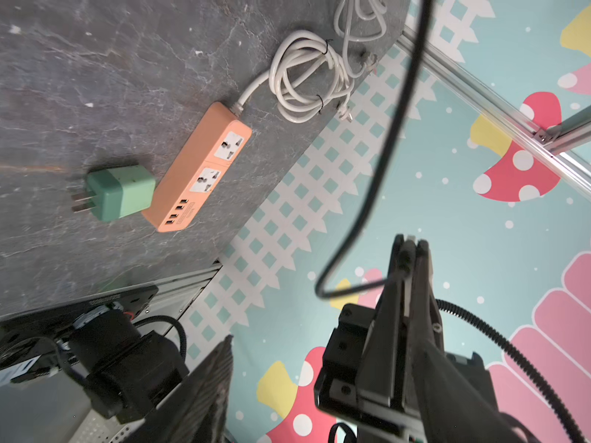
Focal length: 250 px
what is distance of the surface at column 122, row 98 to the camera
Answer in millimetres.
210 mm
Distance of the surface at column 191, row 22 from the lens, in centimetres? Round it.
21 cm
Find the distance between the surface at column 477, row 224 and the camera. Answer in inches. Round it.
22 in
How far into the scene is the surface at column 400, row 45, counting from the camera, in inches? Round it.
24 in
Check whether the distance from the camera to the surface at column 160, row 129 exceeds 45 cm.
No
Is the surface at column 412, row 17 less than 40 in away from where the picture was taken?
Yes
